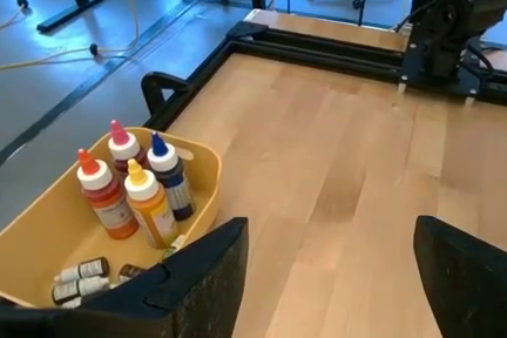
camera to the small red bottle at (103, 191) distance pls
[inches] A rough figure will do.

14

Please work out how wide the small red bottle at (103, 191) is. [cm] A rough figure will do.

3

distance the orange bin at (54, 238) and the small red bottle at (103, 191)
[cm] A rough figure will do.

8

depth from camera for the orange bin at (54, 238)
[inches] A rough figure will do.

15

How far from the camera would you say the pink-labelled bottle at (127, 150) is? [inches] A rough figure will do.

15

